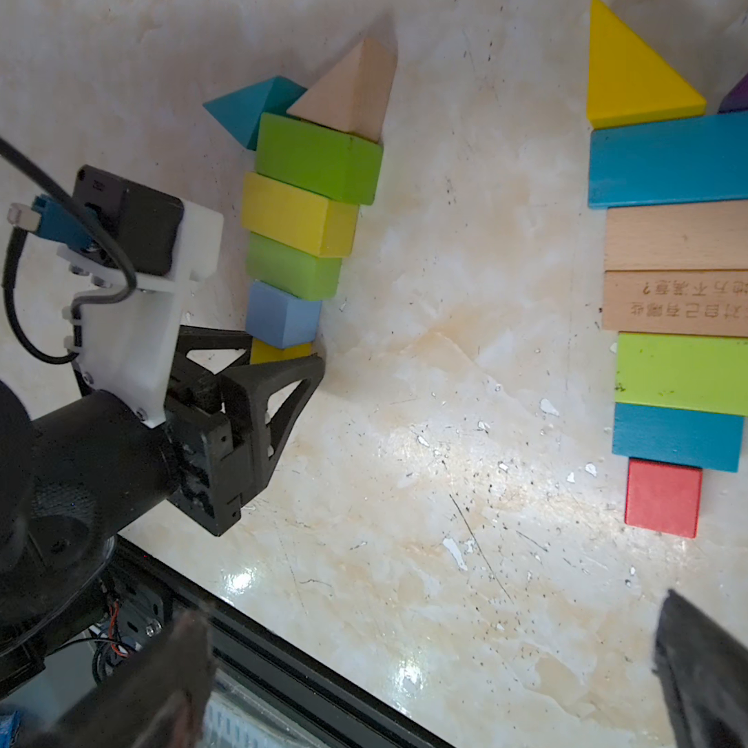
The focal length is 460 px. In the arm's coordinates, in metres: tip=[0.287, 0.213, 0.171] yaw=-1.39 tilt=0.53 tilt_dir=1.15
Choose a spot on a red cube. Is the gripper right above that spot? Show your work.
Red cube: at (662, 497)
Spot straight below the gripper: (575, 428)
Gap right in the picture: about 0.043 m
Gap up in the picture: about -0.022 m
Picture right, in the arm's axes = (cos(yaw), sin(yaw)) = (cos(-1.39), sin(-1.39)) = (0.180, -0.984)
Picture up, in the arm's axes = (-sin(yaw), cos(yaw)) = (0.984, 0.180)
Move = gap right * picture right + gap up * picture up = 0.043 * (0.180, -0.984) + (-0.022) * (0.984, 0.180) = (-0.014, -0.046) m
Target = tip + move = (0.287, 0.213) + (-0.014, -0.046) = (0.273, 0.167) m
Distance to move = sqrt((-0.014)^2 + (-0.046)^2) = 0.048 m
Lined up (within 0.02 m)? 0.048 >= 0.02, so no
